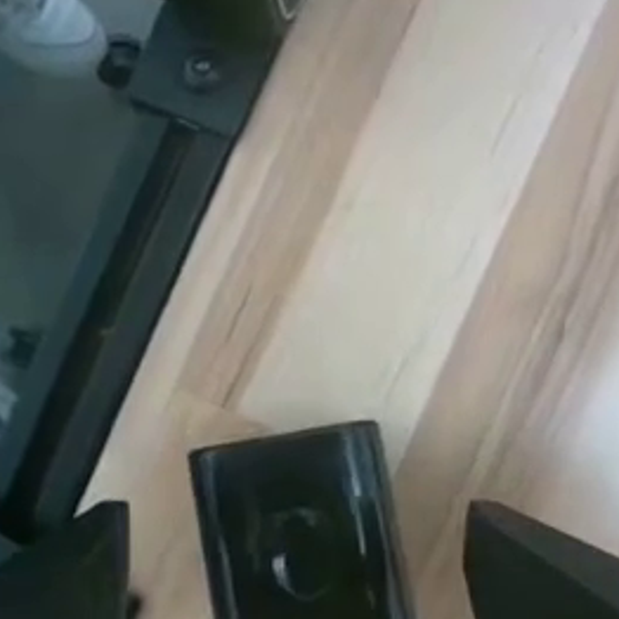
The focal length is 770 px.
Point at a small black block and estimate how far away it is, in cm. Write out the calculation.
Position in the image: (296, 554)
Endpoints: (207, 576), (398, 542)
Size in pixels = √((398 - 207)² + (576 - 542)²) = 194 px
Actual size ≈ 3.0 cm
Distance from the camera = focal length · actual size / size in pixels = 770 · 3.0 / 194 = 11.9 cm
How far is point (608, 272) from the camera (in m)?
0.143
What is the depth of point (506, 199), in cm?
14.5
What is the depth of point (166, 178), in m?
0.155
